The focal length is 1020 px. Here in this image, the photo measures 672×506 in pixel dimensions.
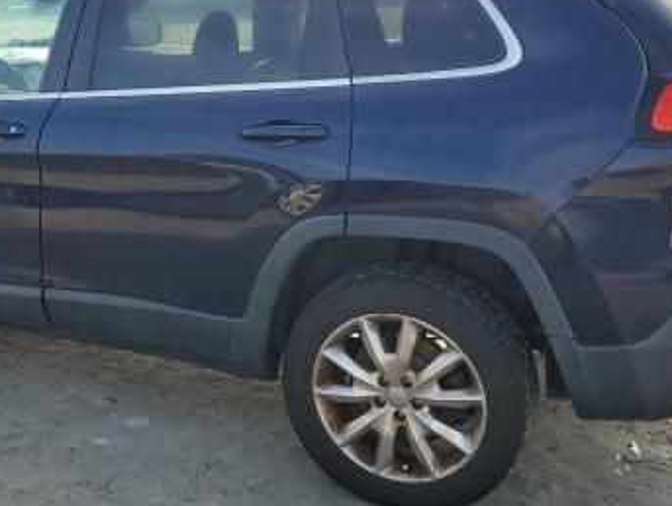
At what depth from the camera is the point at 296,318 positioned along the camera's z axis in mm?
3446

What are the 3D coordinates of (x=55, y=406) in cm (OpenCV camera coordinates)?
(-112, 62, 401)

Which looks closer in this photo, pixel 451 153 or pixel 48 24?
pixel 451 153

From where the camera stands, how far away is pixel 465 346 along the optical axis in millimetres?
3127

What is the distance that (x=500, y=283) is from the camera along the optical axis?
3291 millimetres

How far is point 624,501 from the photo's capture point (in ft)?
11.4

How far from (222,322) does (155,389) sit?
0.89 meters

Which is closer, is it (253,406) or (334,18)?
(334,18)

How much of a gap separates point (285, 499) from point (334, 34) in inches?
60.3

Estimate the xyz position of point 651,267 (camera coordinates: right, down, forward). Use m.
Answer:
(0.87, 0.04, 2.96)

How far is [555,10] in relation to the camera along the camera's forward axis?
3045mm

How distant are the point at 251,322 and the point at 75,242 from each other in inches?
29.0

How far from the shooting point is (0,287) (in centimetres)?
380

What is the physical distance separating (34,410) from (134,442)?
500 millimetres

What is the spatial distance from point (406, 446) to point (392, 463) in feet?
0.24

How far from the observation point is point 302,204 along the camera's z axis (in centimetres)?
323

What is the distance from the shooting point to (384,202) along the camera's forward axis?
3.14 meters

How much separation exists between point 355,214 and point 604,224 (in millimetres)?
722

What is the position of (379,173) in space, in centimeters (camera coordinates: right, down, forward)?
(13, -24, 313)

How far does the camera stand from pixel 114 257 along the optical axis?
3.57 m

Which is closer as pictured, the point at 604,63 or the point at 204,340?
the point at 604,63
